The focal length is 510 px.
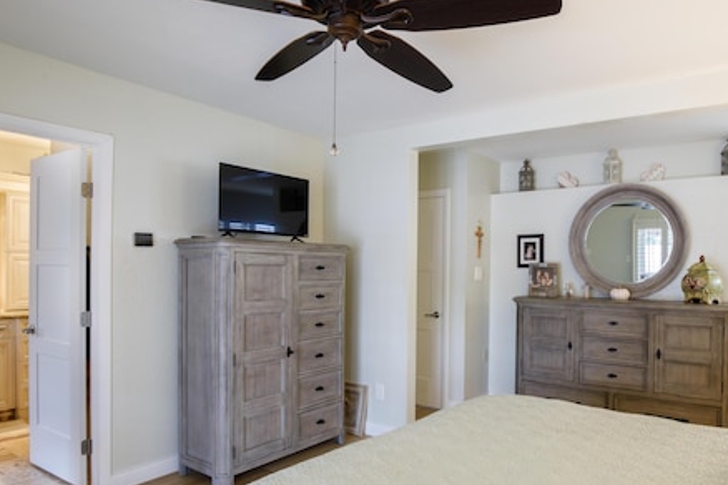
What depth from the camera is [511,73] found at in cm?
270

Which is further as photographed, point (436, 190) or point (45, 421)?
point (436, 190)

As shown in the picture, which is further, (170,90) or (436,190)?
(436,190)

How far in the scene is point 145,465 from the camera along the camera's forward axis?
324 centimetres

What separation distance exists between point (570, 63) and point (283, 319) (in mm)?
2240

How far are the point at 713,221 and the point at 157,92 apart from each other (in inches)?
157

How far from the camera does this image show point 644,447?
1.65 m

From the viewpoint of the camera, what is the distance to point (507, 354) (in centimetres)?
469

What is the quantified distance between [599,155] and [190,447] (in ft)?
12.7

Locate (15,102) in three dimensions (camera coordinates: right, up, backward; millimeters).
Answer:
(-1706, 688, -2829)

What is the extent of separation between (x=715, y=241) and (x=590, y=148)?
4.05 feet

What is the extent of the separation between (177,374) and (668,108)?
3.33 m

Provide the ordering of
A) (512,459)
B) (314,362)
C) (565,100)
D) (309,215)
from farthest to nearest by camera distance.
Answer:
(309,215) > (314,362) > (565,100) > (512,459)

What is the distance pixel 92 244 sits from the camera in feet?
10.4

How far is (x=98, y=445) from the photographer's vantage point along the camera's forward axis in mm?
3089

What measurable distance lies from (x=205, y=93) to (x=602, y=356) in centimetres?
323

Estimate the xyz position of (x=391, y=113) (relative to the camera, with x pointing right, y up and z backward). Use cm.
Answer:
(20, 87, -354)

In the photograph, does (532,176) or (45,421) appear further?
(532,176)

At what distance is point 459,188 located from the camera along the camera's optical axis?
14.9 ft

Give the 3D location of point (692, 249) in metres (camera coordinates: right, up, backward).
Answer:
(2.58, -0.06, -3.73)

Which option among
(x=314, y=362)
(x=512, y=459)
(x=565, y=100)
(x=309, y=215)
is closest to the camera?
(x=512, y=459)

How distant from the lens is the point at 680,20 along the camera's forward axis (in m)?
2.04

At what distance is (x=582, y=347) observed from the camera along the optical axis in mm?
3635
